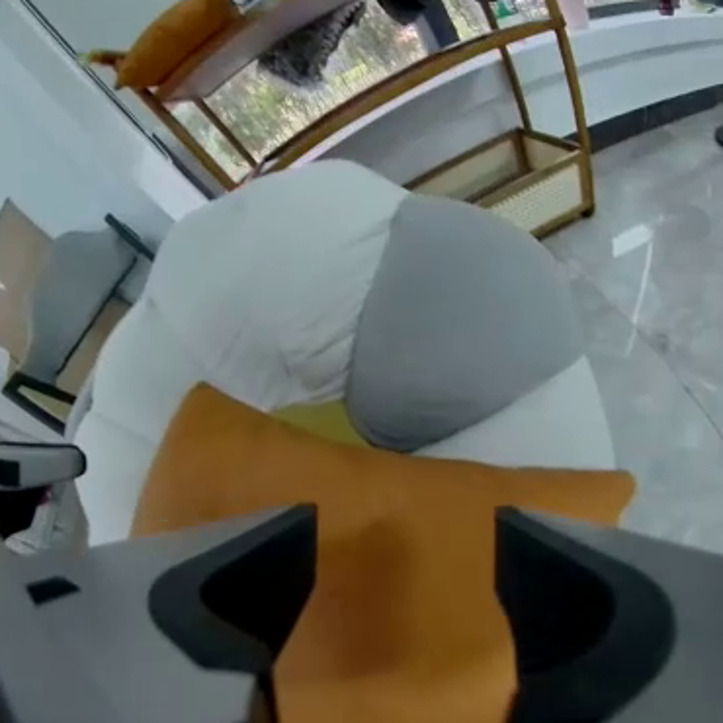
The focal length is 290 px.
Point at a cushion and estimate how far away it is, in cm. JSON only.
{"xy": [423, 378], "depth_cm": 31.6}
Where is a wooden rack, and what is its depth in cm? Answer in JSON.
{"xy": [528, 176], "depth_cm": 51.0}
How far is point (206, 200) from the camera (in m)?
0.801
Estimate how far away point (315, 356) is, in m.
0.432
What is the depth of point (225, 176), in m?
0.407
